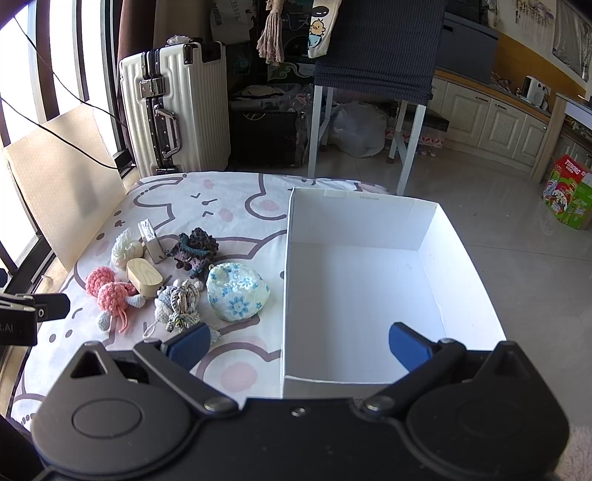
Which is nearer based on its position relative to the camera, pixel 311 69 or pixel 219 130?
pixel 219 130

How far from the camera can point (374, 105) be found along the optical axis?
1.229 meters

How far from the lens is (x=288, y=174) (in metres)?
1.056

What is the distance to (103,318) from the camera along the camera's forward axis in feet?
1.095

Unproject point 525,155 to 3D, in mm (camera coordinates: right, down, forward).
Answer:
(1659, -756, 1444)

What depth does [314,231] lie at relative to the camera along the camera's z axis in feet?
1.623

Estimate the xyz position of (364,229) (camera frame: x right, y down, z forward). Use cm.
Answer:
(11.2, -5.0, 49.1)

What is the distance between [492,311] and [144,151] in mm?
884

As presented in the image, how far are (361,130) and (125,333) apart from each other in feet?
3.954

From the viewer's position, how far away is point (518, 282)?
2.343 ft

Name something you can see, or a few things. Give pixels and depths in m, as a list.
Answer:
- dark cover [373,70]: 0.664 m
- empty white shoebox [356,293]: 0.439 m

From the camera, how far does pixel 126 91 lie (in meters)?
0.530

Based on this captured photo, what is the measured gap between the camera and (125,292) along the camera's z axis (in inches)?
14.68

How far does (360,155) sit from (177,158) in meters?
0.856

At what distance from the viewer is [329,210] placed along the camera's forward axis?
463mm

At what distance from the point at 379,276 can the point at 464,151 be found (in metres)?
1.598

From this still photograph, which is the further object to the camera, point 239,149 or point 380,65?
point 239,149

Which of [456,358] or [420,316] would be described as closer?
[456,358]
